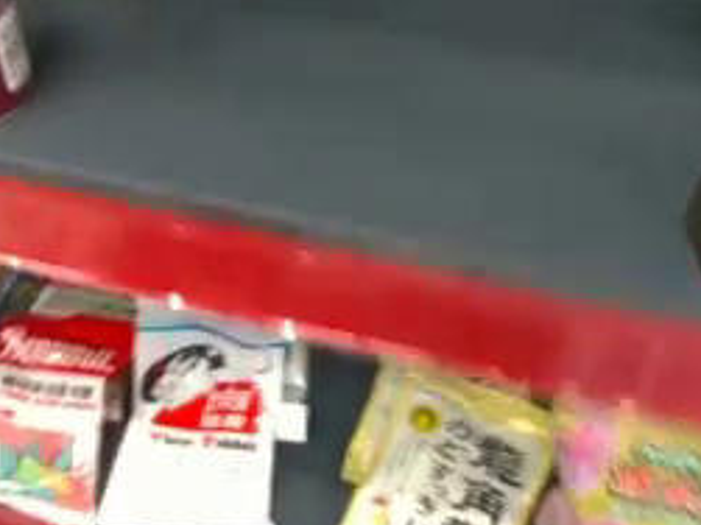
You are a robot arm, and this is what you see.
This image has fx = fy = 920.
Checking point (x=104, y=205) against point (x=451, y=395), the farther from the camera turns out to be point (x=451, y=395).
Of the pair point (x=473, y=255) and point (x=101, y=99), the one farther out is point (x=101, y=99).
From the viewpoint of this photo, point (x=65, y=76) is 16.8 in away.
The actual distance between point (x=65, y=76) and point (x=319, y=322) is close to 6.9 in.
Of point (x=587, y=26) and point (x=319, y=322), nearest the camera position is point (x=319, y=322).
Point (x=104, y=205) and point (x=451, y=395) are 18.2 in apart.
